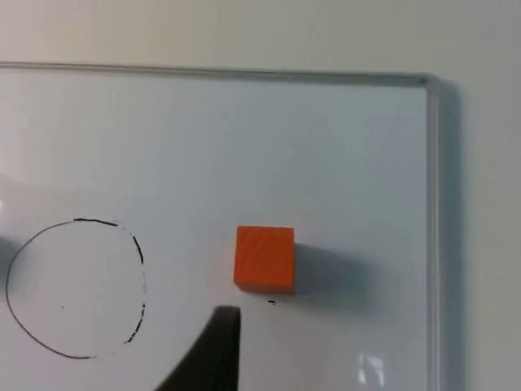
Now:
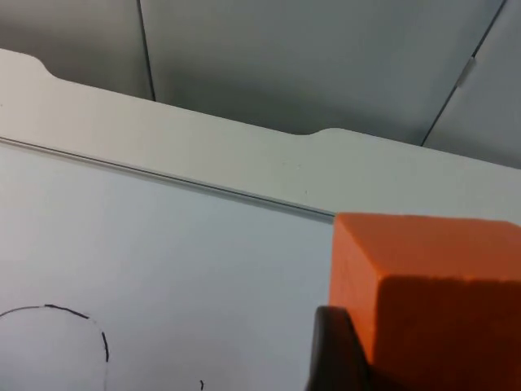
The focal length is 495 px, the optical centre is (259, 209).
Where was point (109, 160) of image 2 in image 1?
[109, 62]
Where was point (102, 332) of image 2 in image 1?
[133, 237]
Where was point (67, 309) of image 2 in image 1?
[95, 220]
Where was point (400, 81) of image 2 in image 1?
out of view
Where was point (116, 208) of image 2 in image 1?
[125, 111]
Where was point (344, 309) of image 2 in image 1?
on the gripper
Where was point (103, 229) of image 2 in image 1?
[116, 135]
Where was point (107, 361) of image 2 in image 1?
[142, 262]
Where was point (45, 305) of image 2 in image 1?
[75, 220]
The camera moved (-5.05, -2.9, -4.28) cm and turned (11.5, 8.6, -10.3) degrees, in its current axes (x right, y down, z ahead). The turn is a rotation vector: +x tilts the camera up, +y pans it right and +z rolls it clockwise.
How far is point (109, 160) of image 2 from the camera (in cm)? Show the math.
Same point in image 1: (109, 62)
Lens distortion: small
Corrected for the turn = (109, 62) rotated by (-11.5, -8.6, 10.3) degrees = (53, 129)
Disparity in x = 53 - 109 = -56 px
Pixels from centre = 53 - 259 = -206 px
Depth = (focal length * move right - pixels from centre * move ahead) / disparity = (495 * (-5.05) - (-206) * (-4.28)) / (-56) = (-2499.75 - 881.68) / (-56) = -3381.43 / (-56) = 60.4 cm
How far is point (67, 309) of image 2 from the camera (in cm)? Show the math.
Same point in image 1: (95, 220)
Lens distortion: small
Corrected for the turn = (95, 220) rotated by (-11.5, -8.6, 10.3) degrees = (-5, 285)
Disparity in x = -5 - 67 = -72 px
Pixels from centre = -5 - 259 = -264 px
Depth = (focal length * move right - pixels from centre * move ahead) / disparity = (495 * (-5.05) - (-264) * (-4.28)) / (-72) = (-2499.75 - 1129.92) / (-72) = -3629.67 / (-72) = 50.4 cm
